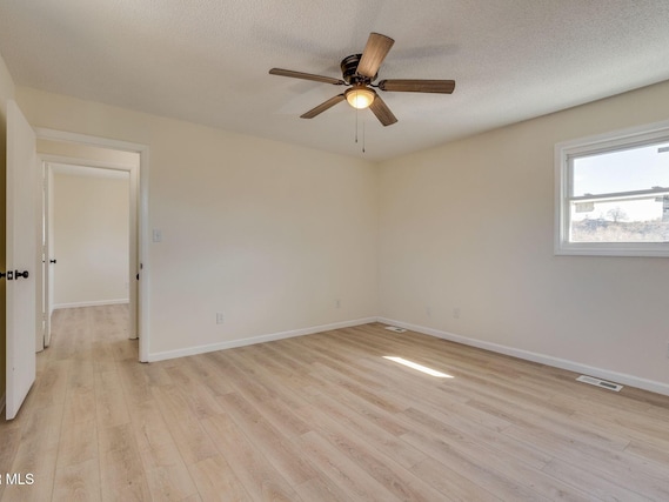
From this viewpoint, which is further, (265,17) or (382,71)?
(382,71)

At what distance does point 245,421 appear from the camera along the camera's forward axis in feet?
7.53

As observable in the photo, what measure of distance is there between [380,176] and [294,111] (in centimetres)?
224

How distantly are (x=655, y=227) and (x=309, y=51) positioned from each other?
3027 mm

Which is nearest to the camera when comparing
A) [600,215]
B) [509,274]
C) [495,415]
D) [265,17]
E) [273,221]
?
[265,17]

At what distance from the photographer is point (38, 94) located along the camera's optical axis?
2.98 m

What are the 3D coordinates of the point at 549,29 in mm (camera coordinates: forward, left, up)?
(1984, -1280, 1313)

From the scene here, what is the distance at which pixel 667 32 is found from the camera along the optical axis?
196 centimetres

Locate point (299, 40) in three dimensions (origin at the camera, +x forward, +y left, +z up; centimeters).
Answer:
(216, 22, 132)

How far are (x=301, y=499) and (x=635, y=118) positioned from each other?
3.62 metres

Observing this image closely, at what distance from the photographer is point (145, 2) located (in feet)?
6.11

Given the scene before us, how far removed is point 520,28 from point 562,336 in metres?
2.67

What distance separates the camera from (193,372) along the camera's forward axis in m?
3.20

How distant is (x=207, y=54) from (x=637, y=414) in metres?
3.84

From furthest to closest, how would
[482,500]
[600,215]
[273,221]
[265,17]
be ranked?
1. [273,221]
2. [600,215]
3. [265,17]
4. [482,500]

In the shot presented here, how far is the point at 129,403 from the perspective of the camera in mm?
2565

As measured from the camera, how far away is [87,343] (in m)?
4.16

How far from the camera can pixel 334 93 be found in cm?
288

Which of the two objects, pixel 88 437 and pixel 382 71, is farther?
pixel 382 71

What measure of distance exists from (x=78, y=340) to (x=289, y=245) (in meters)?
2.82

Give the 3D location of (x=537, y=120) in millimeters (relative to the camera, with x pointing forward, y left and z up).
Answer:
(3339, -2034, 1303)

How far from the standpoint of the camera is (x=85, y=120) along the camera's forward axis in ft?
10.4

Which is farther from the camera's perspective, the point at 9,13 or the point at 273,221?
the point at 273,221
